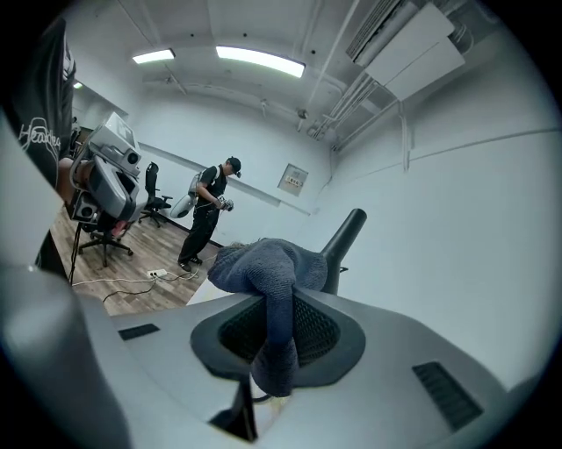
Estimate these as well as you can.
If I'm looking through this camera, how far away is the dark blue cloth near [262, 268]? In feet, please. -> 0.3 ft
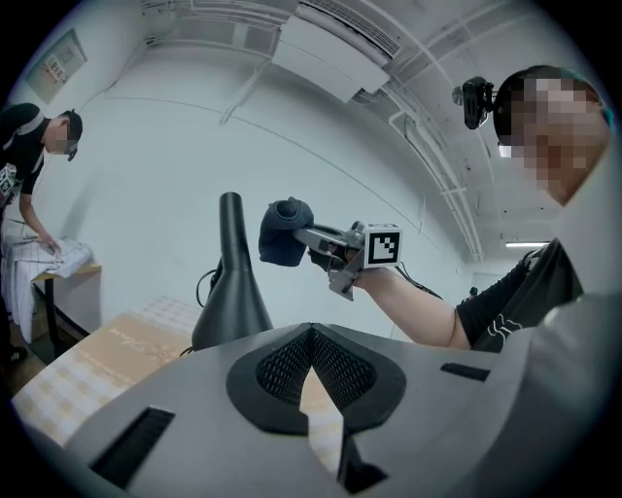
If I'm looking through this camera, how far away is the point at [400, 201]? In feet, please. -> 5.5 ft
